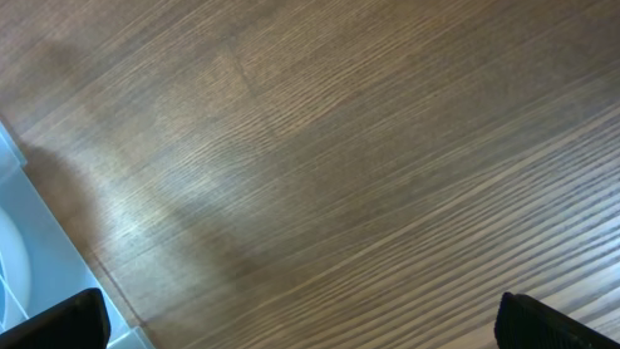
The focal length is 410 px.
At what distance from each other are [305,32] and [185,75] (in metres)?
0.119

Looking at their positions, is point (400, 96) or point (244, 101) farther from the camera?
point (244, 101)

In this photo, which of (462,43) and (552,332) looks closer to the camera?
(552,332)

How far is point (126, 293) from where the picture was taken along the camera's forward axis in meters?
0.411

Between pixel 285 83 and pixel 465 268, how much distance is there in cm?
22.1

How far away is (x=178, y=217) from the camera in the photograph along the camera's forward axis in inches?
15.39

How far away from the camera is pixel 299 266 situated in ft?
1.226

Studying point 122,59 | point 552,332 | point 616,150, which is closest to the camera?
point 552,332

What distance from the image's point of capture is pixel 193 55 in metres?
0.370

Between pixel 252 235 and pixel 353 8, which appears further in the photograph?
pixel 252 235

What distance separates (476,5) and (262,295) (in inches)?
12.29

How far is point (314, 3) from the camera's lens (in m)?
0.345

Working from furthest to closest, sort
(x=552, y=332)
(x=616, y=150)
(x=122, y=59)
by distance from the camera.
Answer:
(x=122, y=59) > (x=616, y=150) > (x=552, y=332)

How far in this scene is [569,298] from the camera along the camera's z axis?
0.334 meters

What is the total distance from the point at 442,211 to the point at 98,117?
13.15 inches

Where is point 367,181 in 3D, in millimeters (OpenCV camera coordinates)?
(49, 6, 353)

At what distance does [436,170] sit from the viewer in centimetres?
34.2

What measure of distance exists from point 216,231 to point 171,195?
0.184ft

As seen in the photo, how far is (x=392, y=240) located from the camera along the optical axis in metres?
0.355

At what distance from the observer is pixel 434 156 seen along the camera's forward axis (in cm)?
34.1

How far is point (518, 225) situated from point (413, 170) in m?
0.097

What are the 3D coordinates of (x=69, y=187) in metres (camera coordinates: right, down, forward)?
(-0.242, 0.013, 0.410)

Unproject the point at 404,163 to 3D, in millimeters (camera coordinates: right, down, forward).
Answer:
(80, -9, 346)
